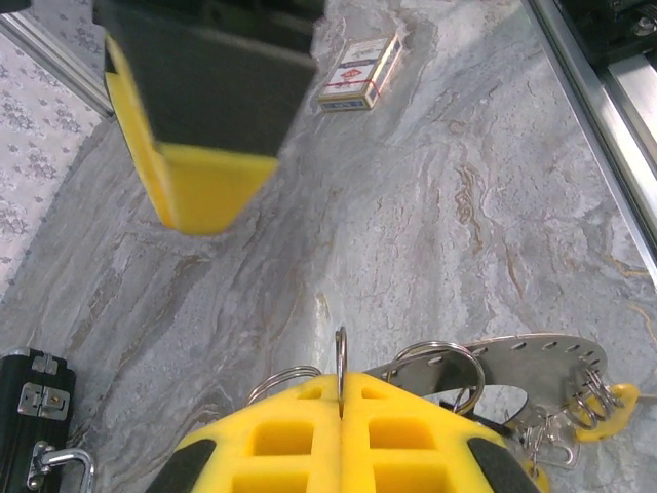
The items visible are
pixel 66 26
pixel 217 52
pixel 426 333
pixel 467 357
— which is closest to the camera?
pixel 217 52

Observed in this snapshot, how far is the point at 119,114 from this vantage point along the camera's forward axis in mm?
154

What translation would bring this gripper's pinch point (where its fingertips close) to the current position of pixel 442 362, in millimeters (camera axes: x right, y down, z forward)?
(36, 4, 45)

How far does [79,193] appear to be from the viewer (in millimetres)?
621

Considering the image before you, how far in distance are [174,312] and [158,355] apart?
40mm

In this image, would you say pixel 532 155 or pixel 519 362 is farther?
pixel 532 155

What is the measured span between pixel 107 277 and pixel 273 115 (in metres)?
0.42

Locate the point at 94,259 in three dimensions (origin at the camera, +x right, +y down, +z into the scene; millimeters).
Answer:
(-294, 15, 493)

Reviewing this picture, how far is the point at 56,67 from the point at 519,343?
2.931 ft

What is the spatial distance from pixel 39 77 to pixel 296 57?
2.669 feet

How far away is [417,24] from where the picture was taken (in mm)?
422

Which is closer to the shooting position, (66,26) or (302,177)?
(302,177)

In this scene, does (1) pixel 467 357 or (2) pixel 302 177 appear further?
(2) pixel 302 177

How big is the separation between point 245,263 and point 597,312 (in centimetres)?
26.5

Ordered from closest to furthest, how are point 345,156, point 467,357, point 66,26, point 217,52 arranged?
point 217,52
point 467,357
point 345,156
point 66,26

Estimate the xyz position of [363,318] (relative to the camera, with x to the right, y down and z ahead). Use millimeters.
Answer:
(21, 49, 275)

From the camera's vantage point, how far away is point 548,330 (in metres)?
0.22

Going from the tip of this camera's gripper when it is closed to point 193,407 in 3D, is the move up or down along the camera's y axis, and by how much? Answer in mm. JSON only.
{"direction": "down", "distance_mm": 87}

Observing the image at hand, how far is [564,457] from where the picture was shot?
18.7 cm

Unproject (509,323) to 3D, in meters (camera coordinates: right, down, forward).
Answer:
(0.101, 0.043, 0.229)

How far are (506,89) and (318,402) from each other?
0.32 m

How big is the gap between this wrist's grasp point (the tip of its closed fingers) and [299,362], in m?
0.20

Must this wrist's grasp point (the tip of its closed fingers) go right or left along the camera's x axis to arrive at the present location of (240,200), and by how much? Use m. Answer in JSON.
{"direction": "left", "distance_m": 0.032}

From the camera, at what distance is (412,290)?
0.27 m

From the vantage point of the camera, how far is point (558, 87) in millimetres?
296

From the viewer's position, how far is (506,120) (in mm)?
303

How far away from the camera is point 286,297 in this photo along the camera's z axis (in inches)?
12.50
